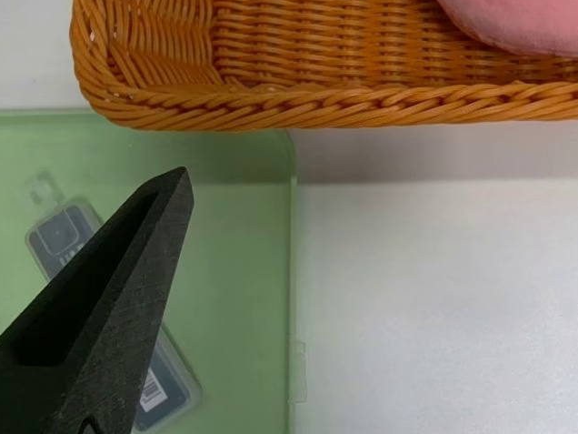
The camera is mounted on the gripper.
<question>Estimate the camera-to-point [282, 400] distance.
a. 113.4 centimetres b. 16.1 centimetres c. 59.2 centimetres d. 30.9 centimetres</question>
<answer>d</answer>
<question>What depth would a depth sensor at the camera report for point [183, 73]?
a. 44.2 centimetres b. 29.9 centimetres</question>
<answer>b</answer>
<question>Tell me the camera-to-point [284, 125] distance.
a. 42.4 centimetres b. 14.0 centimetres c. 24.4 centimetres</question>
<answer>c</answer>
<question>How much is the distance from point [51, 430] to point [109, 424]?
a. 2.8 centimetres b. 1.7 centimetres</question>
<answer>b</answer>
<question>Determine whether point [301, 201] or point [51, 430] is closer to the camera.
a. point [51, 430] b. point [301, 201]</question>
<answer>a</answer>
